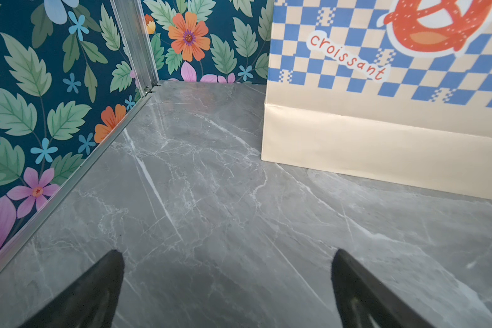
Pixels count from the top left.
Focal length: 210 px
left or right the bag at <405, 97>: right
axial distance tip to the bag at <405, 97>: 114 millimeters
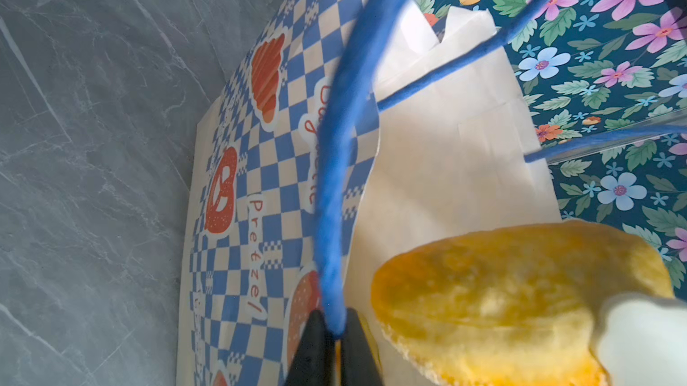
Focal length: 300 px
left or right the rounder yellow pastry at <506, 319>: right
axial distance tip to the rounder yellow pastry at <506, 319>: 6 millimeters
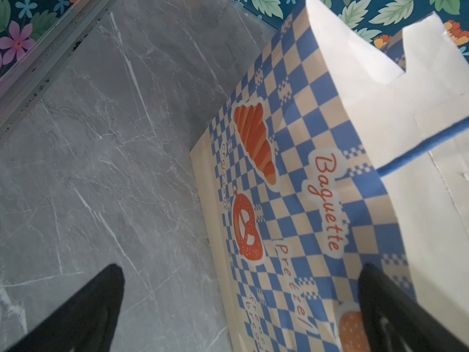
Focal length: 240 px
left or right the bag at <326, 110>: right
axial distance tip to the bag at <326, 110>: 51 millimeters
